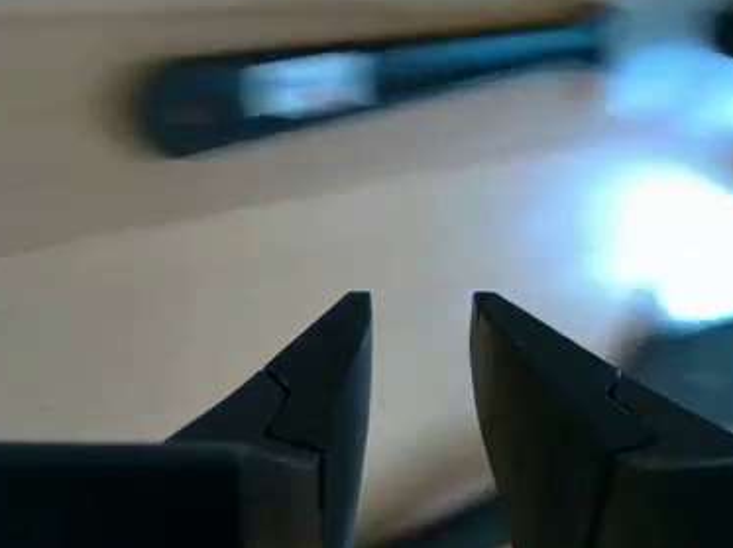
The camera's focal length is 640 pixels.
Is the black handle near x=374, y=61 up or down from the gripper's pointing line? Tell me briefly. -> The gripper should go up.
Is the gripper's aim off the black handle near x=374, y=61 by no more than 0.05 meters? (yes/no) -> Yes
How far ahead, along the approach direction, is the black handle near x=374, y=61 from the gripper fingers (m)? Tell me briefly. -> Close to 0.082 meters.
